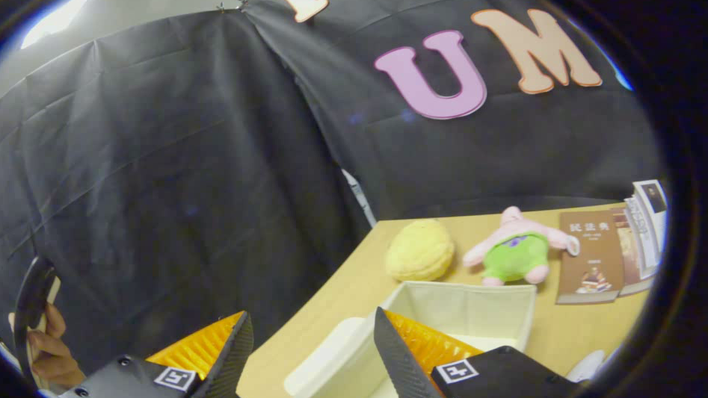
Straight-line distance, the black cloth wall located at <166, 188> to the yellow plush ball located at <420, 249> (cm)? 69.5 cm.
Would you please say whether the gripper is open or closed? It is open.
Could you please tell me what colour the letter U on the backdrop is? The letter U is a pinkish purple.
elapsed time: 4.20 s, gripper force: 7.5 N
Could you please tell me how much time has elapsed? The elapsed time is 4.20 s.
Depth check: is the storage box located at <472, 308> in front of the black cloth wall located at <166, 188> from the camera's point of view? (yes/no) Yes.
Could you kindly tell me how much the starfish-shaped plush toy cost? Sorry, I can't tell from the photo.
